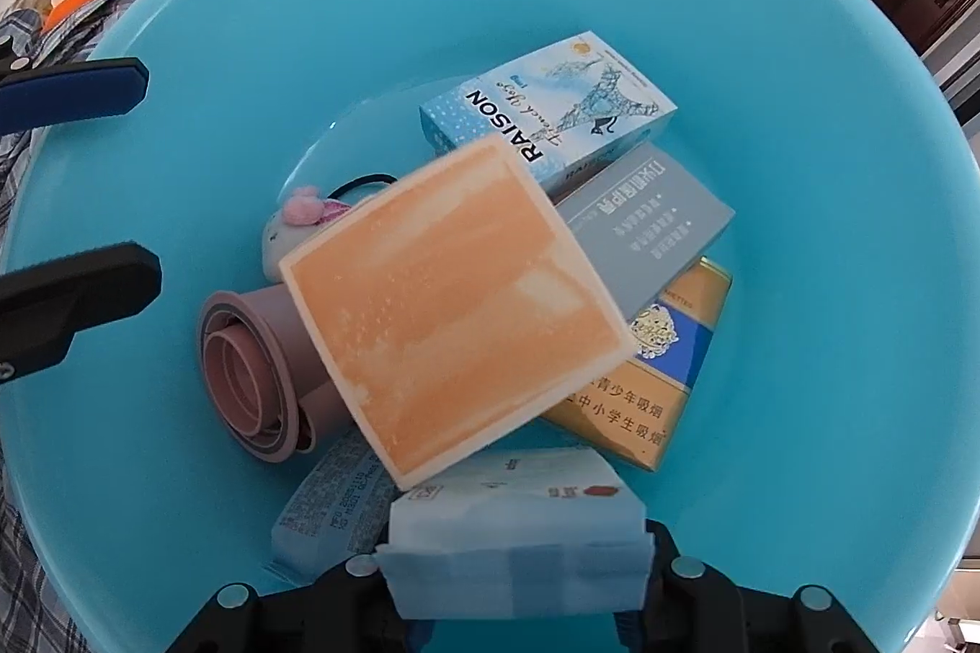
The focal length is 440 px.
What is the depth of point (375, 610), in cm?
7.1
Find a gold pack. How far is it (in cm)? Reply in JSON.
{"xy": [651, 383], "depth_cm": 15.5}
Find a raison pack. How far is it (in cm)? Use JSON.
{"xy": [552, 109], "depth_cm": 14.5}
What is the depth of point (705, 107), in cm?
14.6
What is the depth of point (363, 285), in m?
0.074
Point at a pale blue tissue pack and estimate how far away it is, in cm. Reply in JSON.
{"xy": [514, 533], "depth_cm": 6.6}
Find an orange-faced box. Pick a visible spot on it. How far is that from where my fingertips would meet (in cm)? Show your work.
Where the fingertips would meet: pixel (524, 490), depth ≈ 12.9 cm
Orange-faced box: pixel (444, 311), depth ≈ 7.5 cm
Ahead = object depth - fingertip depth = 7.5 - 12.9 = -5.4 cm
Right of the fingertips ≈ -1.4 cm
Down from the fingertips ≈ -4.6 cm
Distance = sqrt(ahead^2 + right^2 + down^2) = sqrt((-5.4)^2 + (-1.4)^2 + (-4.6)^2) = 7.2 cm
